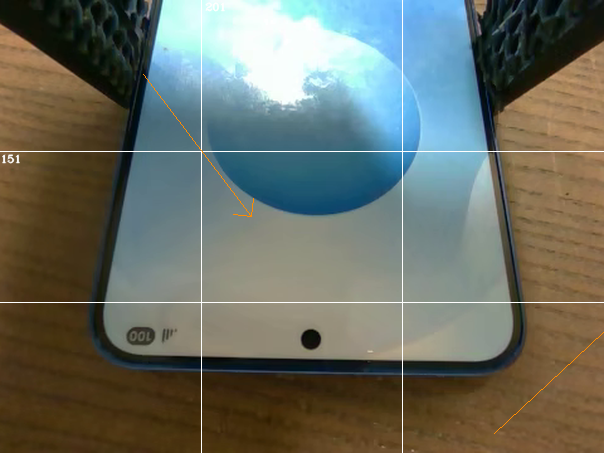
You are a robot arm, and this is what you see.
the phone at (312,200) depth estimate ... 75 millimeters.
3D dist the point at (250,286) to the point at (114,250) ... 25 millimeters.
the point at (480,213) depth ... 75 millimeters.
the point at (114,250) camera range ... 72 millimeters.
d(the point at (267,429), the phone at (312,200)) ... 41 millimeters.
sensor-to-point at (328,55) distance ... 88 millimeters.
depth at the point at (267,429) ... 70 millimeters.
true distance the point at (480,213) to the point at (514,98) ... 29 millimeters.
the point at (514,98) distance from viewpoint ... 85 millimeters.
